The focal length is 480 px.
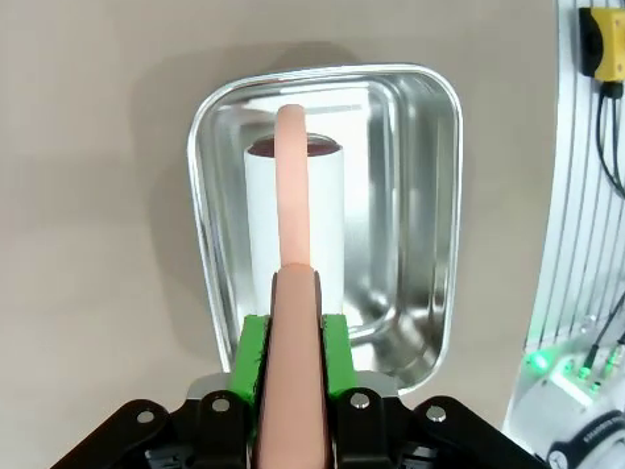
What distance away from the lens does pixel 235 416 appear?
98 mm

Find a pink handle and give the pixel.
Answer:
[293,196]

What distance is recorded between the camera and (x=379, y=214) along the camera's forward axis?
0.928ft

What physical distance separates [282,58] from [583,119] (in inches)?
16.36

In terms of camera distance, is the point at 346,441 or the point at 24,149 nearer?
the point at 346,441

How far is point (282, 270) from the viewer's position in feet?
0.541

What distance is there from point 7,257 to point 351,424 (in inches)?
8.92

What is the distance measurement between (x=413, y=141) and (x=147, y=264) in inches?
6.39

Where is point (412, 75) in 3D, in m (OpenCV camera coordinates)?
(0.046, -0.072, 0.207)

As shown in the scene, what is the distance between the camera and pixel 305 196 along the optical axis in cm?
16.8

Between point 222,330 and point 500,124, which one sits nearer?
point 222,330

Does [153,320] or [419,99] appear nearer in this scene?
[419,99]

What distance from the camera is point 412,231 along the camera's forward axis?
0.905ft

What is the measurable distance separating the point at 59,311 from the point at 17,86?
13.1 centimetres

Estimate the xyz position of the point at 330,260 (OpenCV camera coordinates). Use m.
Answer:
(0.008, 0.011, 0.202)

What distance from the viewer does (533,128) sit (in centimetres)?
29.6

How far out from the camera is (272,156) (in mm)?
185

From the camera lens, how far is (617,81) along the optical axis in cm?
44.7
